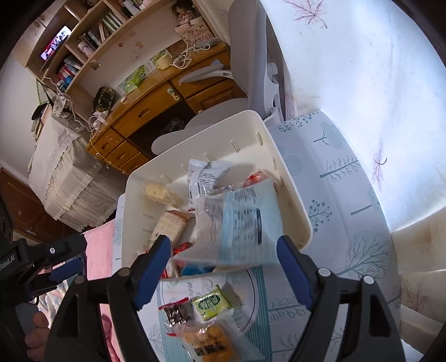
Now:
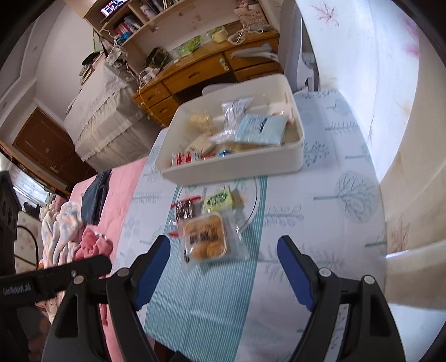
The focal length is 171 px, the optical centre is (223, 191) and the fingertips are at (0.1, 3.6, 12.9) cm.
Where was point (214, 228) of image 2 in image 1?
[217, 339]
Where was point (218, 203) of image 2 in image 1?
[211, 307]
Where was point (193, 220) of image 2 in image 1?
[190, 328]
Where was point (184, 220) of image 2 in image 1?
[180, 325]
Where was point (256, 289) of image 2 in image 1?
out of view
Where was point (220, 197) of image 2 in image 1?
[211, 300]
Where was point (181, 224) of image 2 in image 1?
[177, 329]
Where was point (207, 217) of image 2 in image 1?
[205, 328]
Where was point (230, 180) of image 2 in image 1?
[217, 273]
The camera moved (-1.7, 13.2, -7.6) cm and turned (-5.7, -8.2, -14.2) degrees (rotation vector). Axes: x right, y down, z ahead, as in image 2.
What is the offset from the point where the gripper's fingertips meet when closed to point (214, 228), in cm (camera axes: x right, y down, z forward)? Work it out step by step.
Same point in image 1: (217, 339)
Lens distortion: too large to triangulate
Estimated depth ≈ 27.3 cm
Right of the camera = (x - centre x) · depth / focal length = (214 - 223) · 27.3 / 171 = -1.4 cm
Down from the camera = (y - centre y) · depth / focal length = (228 - 191) · 27.3 / 171 = 5.9 cm
Offset = (right, down, depth) - fingertips = (-1.4, 5.9, 27.3) - (0.1, 3.6, 12.9) = (-1.5, 2.3, 14.4) cm
Between the fingers? no
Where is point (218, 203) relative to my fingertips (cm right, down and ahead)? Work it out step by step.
Same point in image 1: (211, 307)
Lens distortion: too large to triangulate
Estimated depth ≈ 32.1 cm
Right of the camera ≈ -1.1 cm
Down from the camera ≈ 2.3 cm
Offset = (right, down, depth) - fingertips = (-1.1, 2.3, 32.1) - (0.1, 3.6, 12.9) = (-1.2, -1.3, 19.2) cm
Between the fingers? no
